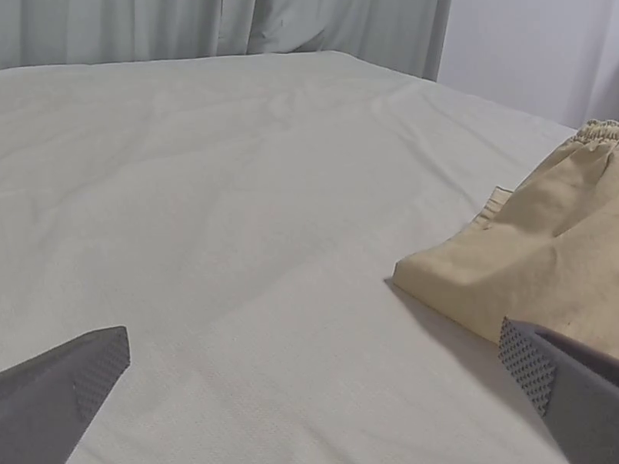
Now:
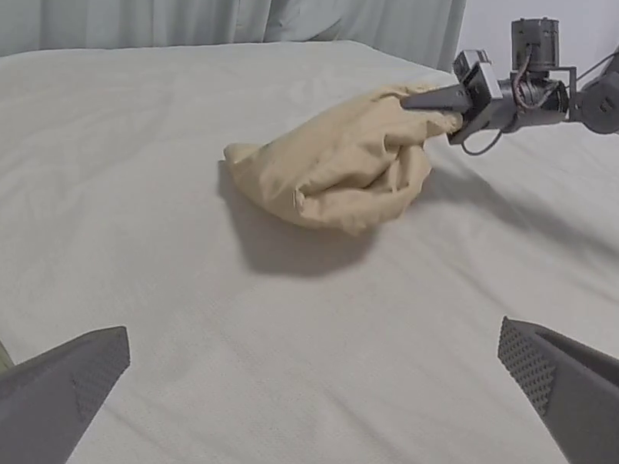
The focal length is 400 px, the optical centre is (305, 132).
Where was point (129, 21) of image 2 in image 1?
[110, 35]
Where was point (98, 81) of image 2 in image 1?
[77, 99]
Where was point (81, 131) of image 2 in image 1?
[57, 151]
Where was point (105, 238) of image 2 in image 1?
[79, 264]
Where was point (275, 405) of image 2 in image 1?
[251, 437]
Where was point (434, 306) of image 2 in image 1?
[416, 328]
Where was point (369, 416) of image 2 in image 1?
[348, 446]
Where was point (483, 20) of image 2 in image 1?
[467, 27]
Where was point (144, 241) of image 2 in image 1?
[119, 266]
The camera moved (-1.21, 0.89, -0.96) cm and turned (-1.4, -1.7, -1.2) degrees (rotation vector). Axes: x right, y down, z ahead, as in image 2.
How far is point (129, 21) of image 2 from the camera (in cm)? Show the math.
Same point in image 1: (110, 35)
Lens distortion: too large to triangulate
Estimated depth ≈ 110.3 cm
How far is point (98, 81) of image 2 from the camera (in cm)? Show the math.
Same point in image 1: (77, 99)
Lens distortion: too large to triangulate
Estimated depth ≈ 75.7 cm
